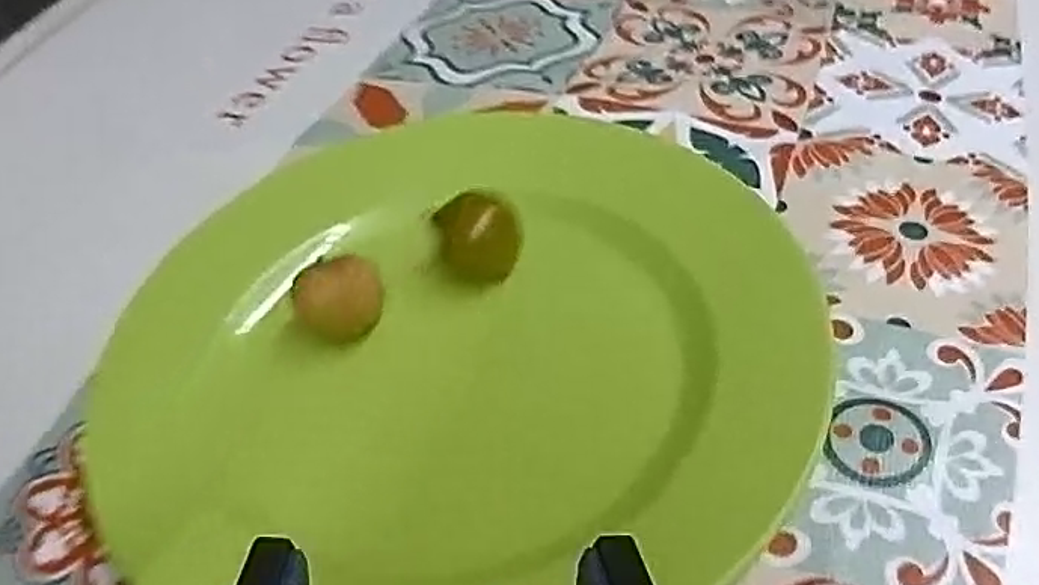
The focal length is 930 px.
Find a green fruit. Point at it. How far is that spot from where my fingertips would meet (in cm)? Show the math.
Where the fingertips would meet: at (450, 567), depth ≈ 12.9 cm
Green fruit: at (474, 222), depth ≈ 29.0 cm
Ahead = object depth - fingertip depth = 29.0 - 12.9 = 16.1 cm
Right of the fingertips ≈ 0.9 cm
Down from the fingertips ≈ -6.4 cm
Total distance = √(ahead² + right² + down²) = √(16.1² + 0.9² + (-6.4)²) = 17.3 cm
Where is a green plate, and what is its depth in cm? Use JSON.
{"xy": [641, 379], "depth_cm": 25.8}
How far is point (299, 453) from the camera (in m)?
0.26
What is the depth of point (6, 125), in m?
0.47
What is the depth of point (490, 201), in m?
0.29
